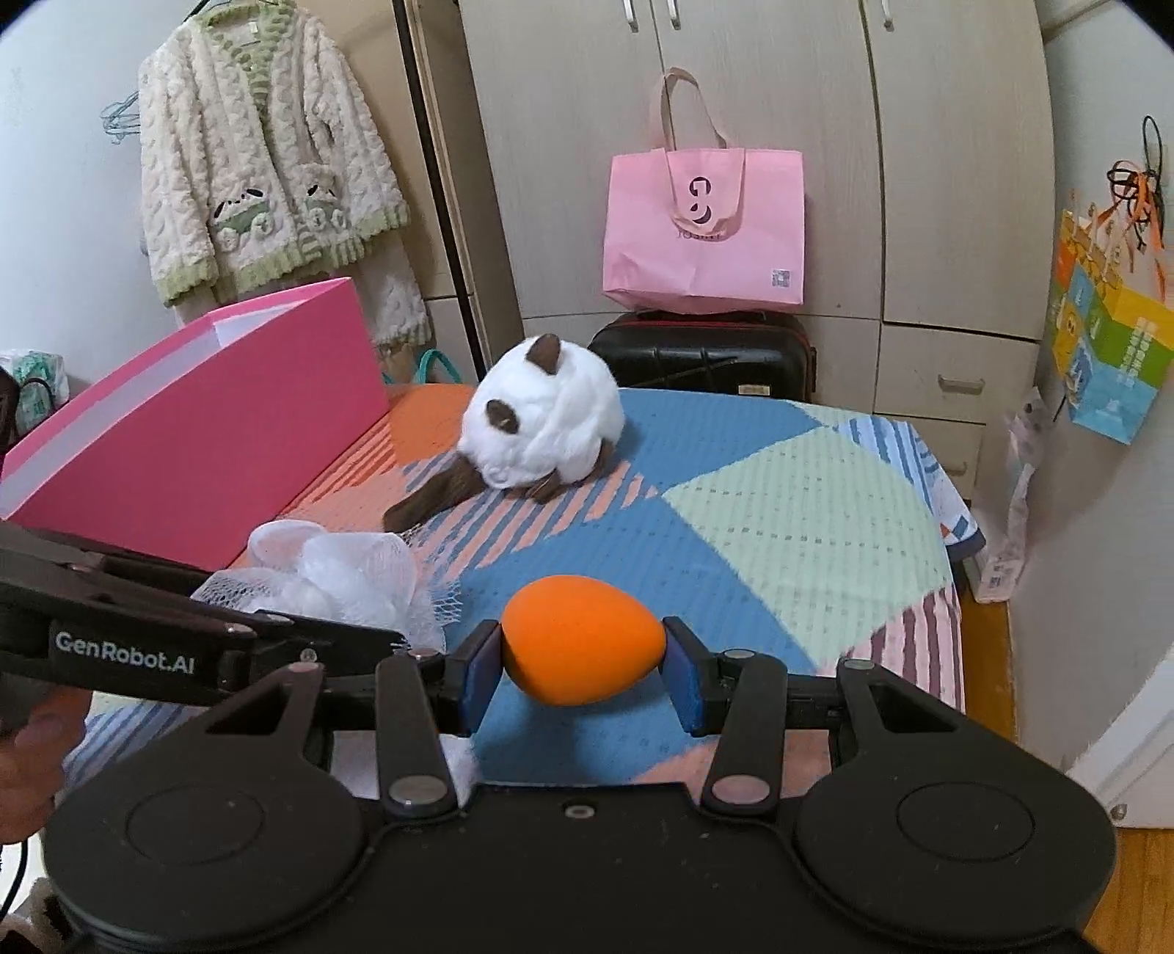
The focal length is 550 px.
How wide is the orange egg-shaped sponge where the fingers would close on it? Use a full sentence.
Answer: The span of the orange egg-shaped sponge from edge to edge is 40 mm.
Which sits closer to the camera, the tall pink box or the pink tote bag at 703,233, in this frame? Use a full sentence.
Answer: Comparing how far the tall pink box and the pink tote bag at 703,233 are from the camera, the nearer is the tall pink box.
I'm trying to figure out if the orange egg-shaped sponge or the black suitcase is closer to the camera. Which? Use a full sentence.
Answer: The nearer to the camera, of the orange egg-shaped sponge and the black suitcase, is the orange egg-shaped sponge.
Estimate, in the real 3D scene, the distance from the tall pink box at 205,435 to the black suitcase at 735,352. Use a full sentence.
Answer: The straight-line distance between the tall pink box at 205,435 and the black suitcase at 735,352 is 683 mm.
